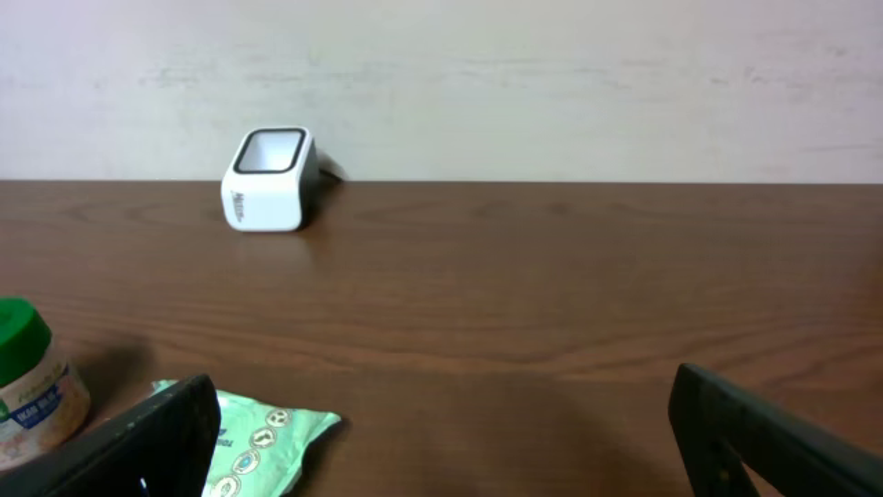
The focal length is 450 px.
Query: If a tracker's offset is estimated x minus true x (rightward positive), and it put the estimate on the teal packet at 268,434 when the truth was the green cap at 25,336, is the offset positive or negative?
Result: Positive
Query: Starting above the teal packet at 268,434, does the gripper need to move right in the image to reach the green cap at 25,336?
Result: No
